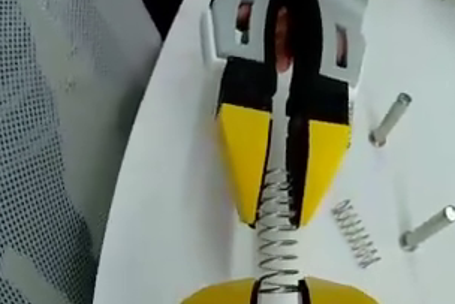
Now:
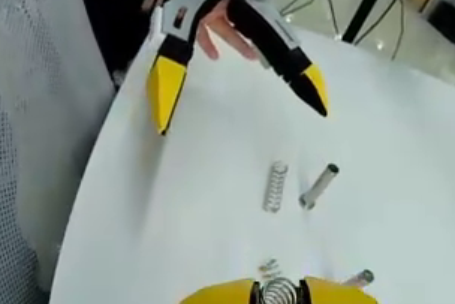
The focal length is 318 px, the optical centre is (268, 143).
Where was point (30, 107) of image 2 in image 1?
[70, 62]
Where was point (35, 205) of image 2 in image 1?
[82, 165]
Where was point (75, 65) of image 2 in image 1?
[116, 17]
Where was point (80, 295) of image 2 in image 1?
[134, 256]
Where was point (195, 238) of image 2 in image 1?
hidden
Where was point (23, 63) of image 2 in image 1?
[58, 18]
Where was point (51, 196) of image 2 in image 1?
[100, 155]
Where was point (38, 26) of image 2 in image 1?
out of view
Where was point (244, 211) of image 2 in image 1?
hidden
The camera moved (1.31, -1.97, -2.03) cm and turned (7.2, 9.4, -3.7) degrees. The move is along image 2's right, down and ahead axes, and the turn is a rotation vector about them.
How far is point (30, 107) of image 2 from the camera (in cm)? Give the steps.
Same point in image 1: (70, 62)
Lens distortion: too large to triangulate
Depth by eye: about 20.8 cm
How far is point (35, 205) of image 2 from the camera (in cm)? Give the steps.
Same point in image 1: (82, 165)
Lens distortion: too large to triangulate
Depth by eye: about 21.1 cm
